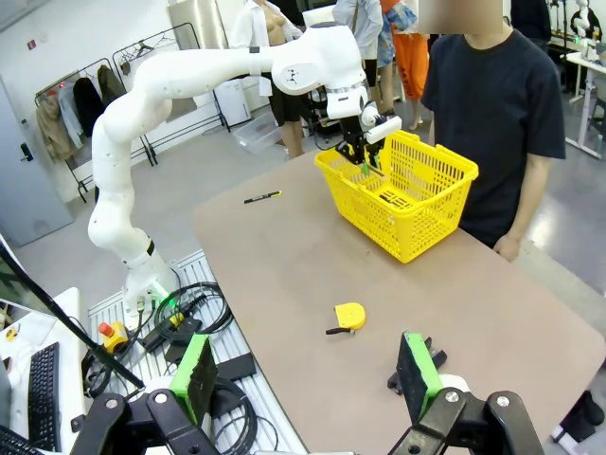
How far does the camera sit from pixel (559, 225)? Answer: About 1702 millimeters
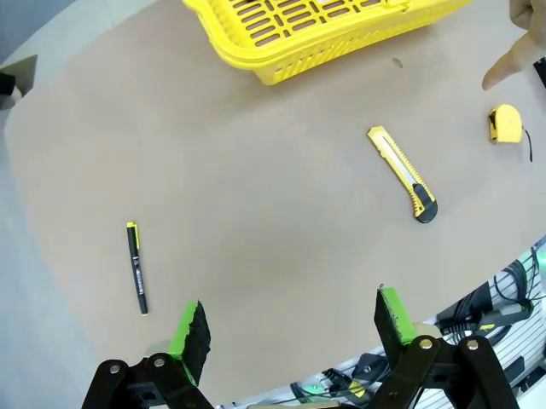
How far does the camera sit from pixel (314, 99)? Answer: About 378 millimeters
